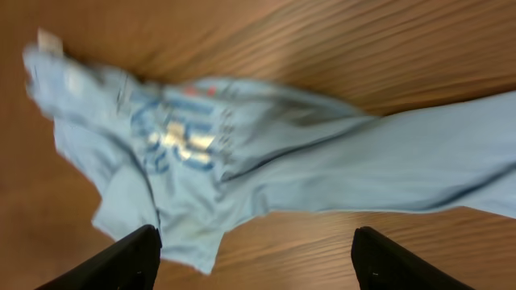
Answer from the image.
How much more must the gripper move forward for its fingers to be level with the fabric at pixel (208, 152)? 20.8 cm
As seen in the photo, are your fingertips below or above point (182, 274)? above
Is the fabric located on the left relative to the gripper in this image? yes
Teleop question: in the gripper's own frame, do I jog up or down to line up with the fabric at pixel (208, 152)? down
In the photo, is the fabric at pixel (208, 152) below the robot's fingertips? no
